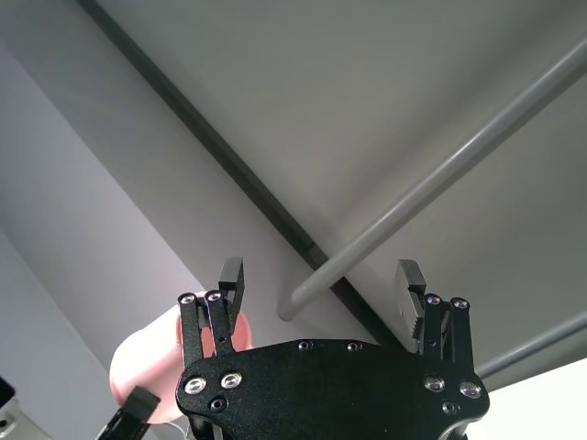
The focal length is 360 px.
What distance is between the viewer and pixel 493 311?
857 mm

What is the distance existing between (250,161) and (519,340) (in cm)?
83.3

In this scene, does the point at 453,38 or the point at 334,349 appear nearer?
the point at 334,349

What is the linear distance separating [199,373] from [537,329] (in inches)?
37.40

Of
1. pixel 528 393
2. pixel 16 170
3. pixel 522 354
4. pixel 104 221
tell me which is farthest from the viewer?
pixel 16 170

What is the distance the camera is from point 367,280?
3.238 ft

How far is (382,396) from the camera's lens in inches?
3.96

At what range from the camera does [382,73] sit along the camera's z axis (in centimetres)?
83.0

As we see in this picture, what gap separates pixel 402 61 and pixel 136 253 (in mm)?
739

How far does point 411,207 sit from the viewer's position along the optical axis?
2.211 ft

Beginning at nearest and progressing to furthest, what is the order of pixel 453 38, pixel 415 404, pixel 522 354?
1. pixel 415 404
2. pixel 522 354
3. pixel 453 38

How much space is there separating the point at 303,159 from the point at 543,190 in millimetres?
556

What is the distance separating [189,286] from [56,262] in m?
0.503

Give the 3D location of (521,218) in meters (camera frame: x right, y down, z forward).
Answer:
(0.493, -0.012, 0.783)

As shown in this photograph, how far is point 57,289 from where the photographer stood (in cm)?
103.1

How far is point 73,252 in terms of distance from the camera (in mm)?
948

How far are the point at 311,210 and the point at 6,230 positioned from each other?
925 mm

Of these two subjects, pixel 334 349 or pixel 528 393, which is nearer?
pixel 334 349

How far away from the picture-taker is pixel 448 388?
0.104 m

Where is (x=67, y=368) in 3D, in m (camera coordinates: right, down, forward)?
(-0.626, 0.398, 0.981)

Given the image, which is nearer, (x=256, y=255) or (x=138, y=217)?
(x=138, y=217)

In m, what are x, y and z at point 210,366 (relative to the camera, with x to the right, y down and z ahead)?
(-0.026, 0.044, 0.110)

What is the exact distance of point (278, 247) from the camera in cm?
102.7
